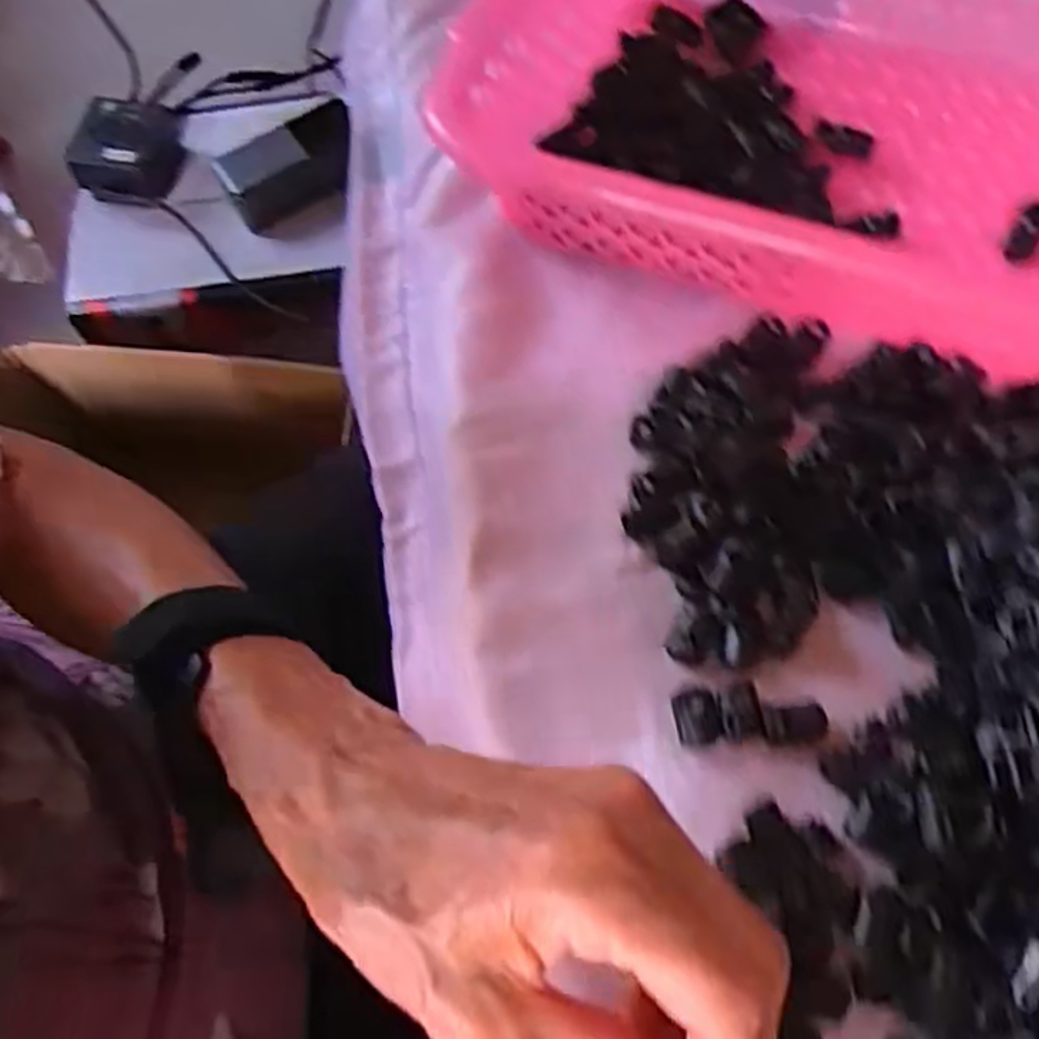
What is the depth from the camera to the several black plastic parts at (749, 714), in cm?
30.8
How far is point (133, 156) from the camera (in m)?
0.80
